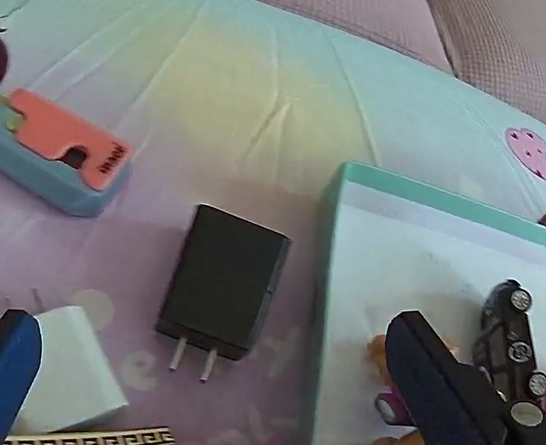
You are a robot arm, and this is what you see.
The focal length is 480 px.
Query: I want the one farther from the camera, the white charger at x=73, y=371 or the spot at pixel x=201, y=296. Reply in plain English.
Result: Between the white charger at x=73, y=371 and the spot at pixel x=201, y=296, the more distant from the lens is the spot at pixel x=201, y=296.
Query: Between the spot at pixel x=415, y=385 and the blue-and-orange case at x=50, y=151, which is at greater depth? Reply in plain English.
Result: Between the spot at pixel x=415, y=385 and the blue-and-orange case at x=50, y=151, the greater distance from the camera belongs to the blue-and-orange case at x=50, y=151.
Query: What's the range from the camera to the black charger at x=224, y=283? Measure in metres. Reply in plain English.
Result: The image puts the black charger at x=224, y=283 at a depth of 0.182 m.
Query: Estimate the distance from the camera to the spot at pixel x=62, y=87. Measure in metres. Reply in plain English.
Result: Along the camera's viewing axis, the spot at pixel x=62, y=87 is 0.229 m out.
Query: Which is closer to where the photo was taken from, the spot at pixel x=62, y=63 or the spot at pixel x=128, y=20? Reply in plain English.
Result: Between the spot at pixel x=62, y=63 and the spot at pixel x=128, y=20, the lens is nearest to the spot at pixel x=62, y=63.
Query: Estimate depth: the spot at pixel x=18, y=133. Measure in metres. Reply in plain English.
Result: Along the camera's viewing axis, the spot at pixel x=18, y=133 is 0.188 m out.
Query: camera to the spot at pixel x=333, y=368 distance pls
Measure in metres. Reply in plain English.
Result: From where the picture was taken, the spot at pixel x=333, y=368 is about 0.201 m away.
